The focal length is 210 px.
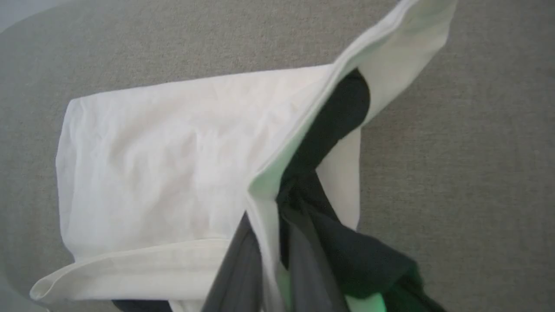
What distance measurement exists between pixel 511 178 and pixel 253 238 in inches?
7.11

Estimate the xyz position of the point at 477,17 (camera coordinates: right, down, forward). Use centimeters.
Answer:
(18.0, -12.2, 17.8)

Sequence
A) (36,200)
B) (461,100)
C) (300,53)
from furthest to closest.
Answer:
(36,200) → (300,53) → (461,100)

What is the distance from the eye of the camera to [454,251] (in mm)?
134

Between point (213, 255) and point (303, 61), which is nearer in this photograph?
point (213, 255)

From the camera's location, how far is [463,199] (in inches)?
5.47

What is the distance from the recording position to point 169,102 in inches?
7.47

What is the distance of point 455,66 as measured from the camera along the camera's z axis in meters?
0.17

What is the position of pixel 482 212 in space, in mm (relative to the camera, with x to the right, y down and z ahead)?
(137, 38, 135)

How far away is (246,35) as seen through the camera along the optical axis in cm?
21.3

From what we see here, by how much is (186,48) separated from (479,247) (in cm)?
29.8

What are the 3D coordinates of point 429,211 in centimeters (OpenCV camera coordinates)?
(10.4, 3.9, 14.2)

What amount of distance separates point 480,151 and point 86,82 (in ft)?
1.29

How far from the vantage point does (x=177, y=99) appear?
0.19m

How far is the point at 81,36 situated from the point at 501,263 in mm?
514

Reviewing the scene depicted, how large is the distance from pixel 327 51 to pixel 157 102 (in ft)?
0.53

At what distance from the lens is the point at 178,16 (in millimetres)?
247

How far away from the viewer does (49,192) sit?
0.722 feet

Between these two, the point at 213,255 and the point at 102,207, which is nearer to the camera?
the point at 213,255

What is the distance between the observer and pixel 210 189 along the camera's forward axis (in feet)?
0.52

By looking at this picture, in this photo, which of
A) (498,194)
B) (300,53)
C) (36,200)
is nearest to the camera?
(498,194)

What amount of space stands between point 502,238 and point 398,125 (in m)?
0.10

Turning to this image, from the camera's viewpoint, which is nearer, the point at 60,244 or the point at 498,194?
the point at 498,194
